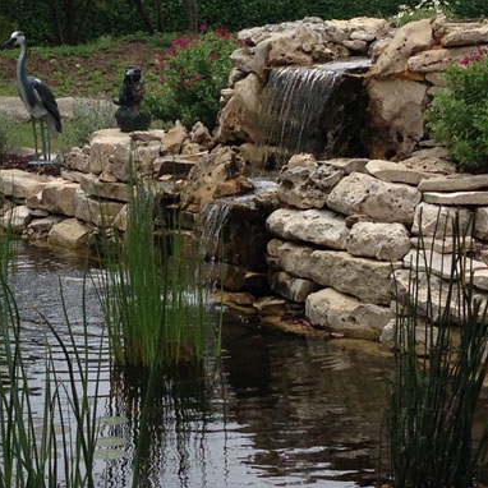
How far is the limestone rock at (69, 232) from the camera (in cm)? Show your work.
Opposite edges: (48, 234), (92, 234)
True size ≈ 33.7 cm
Apparent size = 92 - 48 = 44 px
Focal length ≈ 1240 px
Distance from the camera = focal length * true size / apparent size = 1240 * 33.7 / 44 = 949.7 cm
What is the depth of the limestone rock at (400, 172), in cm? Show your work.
Opposite edges: (364, 166), (428, 176)
True size ≈ 36.7 cm
Apparent size = sqrt((428 - 364)^2 + (176 - 166)^2) = 65 px
Distance from the camera = focal length * true size / apparent size = 1240 * 36.7 / 65 = 700.1 cm
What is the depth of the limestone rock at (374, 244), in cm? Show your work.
Opposite edges: (347, 239), (410, 245)
True size ≈ 34.5 cm
Apparent size = sqrt((410 - 347)^2 + (245 - 239)^2) = 63 px
Distance from the camera = focal length * true size / apparent size = 1240 * 34.5 / 63 = 679.0 cm
